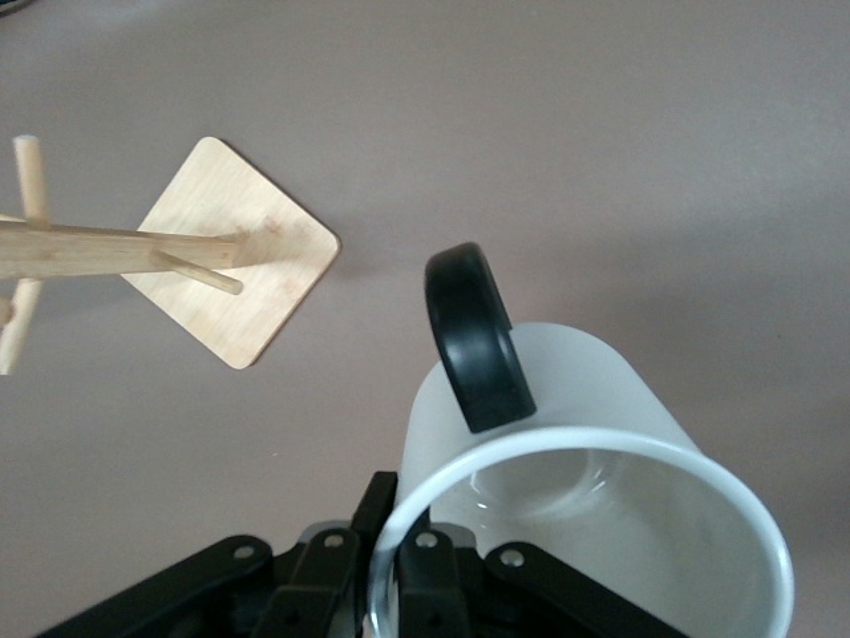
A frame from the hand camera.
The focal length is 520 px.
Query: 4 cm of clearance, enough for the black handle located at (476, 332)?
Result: yes
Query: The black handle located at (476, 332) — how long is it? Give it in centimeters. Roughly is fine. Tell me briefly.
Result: The object referred to as the black handle located at (476, 332) is roughly 4 cm long.
